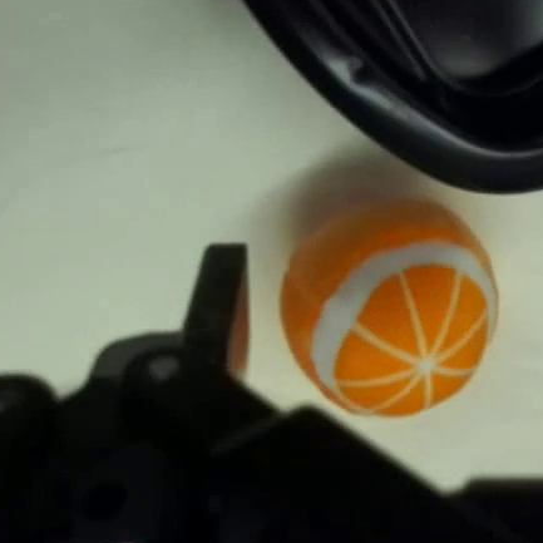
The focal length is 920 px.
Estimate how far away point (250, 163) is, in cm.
24.7
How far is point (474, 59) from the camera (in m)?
0.238
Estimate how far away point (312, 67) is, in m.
0.209
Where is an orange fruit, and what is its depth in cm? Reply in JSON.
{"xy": [390, 294], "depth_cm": 21.3}
